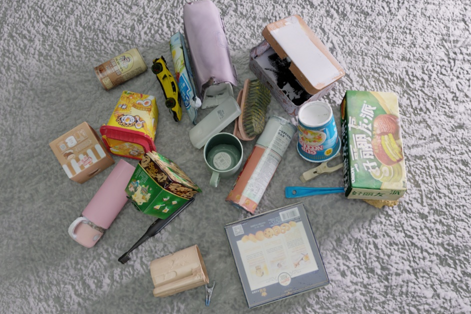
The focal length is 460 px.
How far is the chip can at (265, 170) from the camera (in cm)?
100.6
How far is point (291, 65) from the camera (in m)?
0.93
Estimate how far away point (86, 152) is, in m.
0.98
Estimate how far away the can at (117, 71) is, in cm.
106.5
